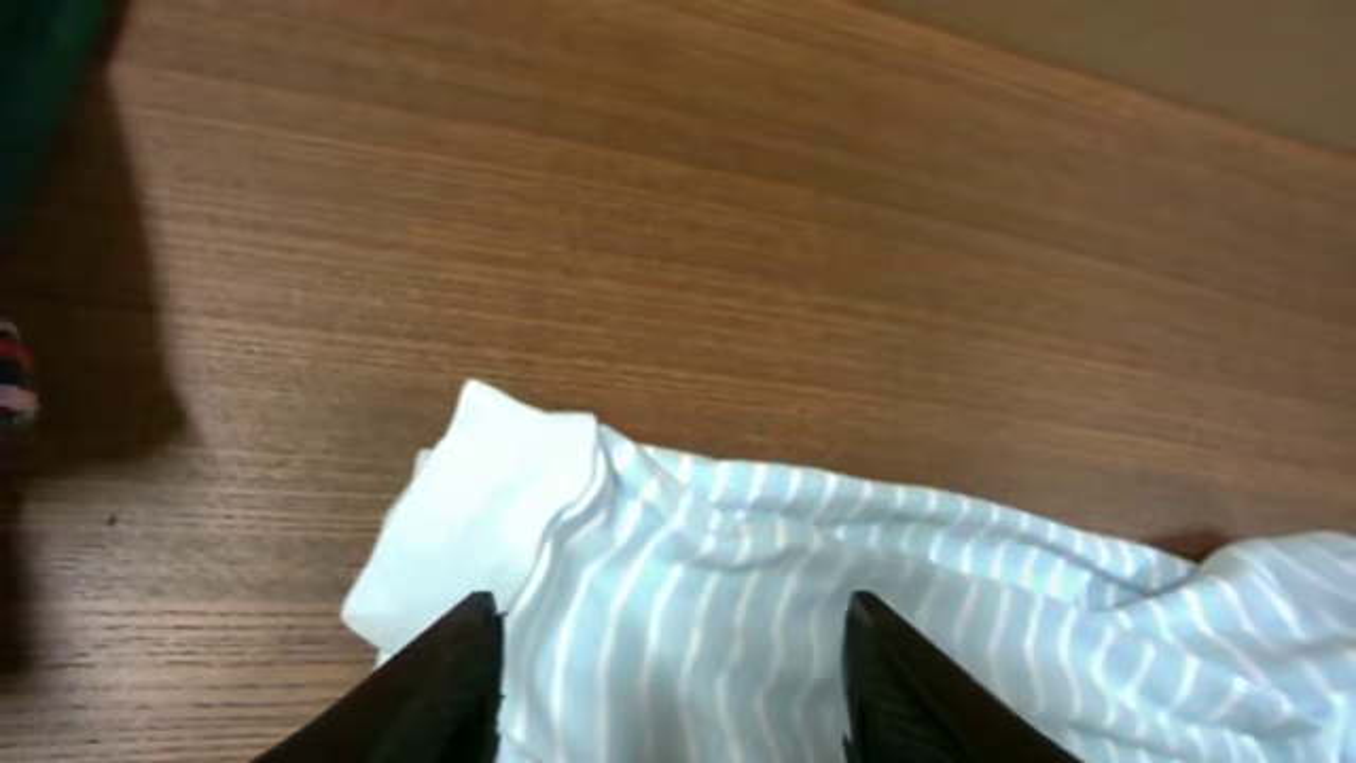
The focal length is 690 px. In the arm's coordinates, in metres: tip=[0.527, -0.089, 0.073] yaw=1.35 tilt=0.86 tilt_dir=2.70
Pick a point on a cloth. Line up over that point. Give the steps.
Cloth: pixel (670, 562)
Spot straight below the gripper: (594, 636)
Gap right in the picture: about 0.018 m
Gap up in the picture: about 0.018 m
Picture right, in the arm's axes = (cos(yaw), sin(yaw)) = (cos(1.35), sin(1.35)) = (0.219, 0.976)
Picture up, in the arm's axes = (-sin(yaw), cos(yaw)) = (-0.976, 0.219)
Move = gap right * picture right + gap up * picture up = 0.018 * (0.219, 0.976) + 0.018 * (-0.976, 0.219) = (-0.014, 0.022) m
New position = tip + move = (0.527, -0.089) + (-0.014, 0.022) = (0.513, -0.067) m
Distance to move = sqrt((-0.014)^2 + 0.022^2) = 0.026 m
Lined up before the move (within 0.02 m)? 0.026 >= 0.02, so no
